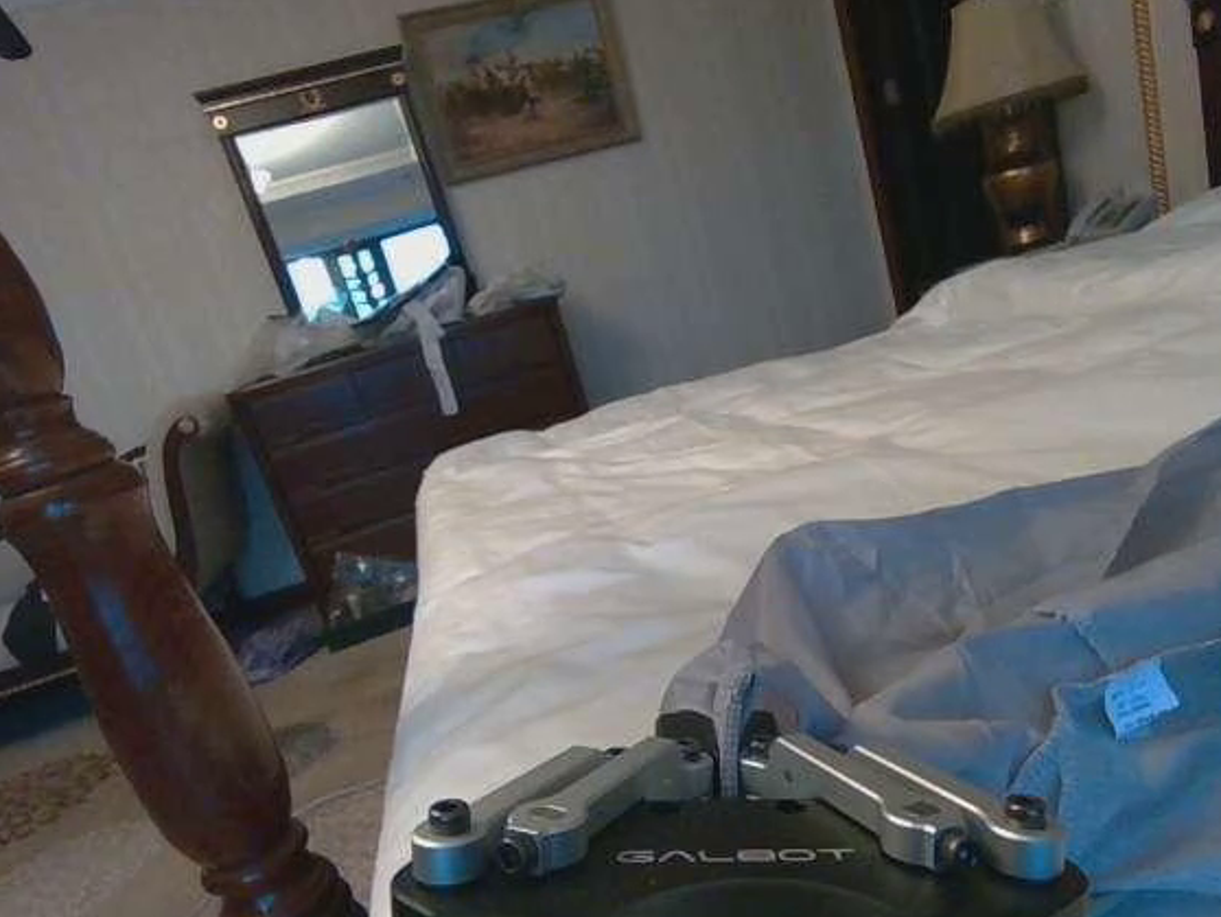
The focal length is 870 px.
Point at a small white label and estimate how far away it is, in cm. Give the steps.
Location: (1141, 697)
Edge pixels: (1124, 671), (1152, 726)
Apparent size = √((1152 − 1124)² + (726 − 671)²) = 62 px
Actual size ≈ 2.0 cm
Depth = focal length × actual size ÷ apparent size = 870 × 2.0 ÷ 62 = 28.1 cm
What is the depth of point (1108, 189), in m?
2.59
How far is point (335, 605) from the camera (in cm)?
304.8
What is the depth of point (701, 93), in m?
3.58
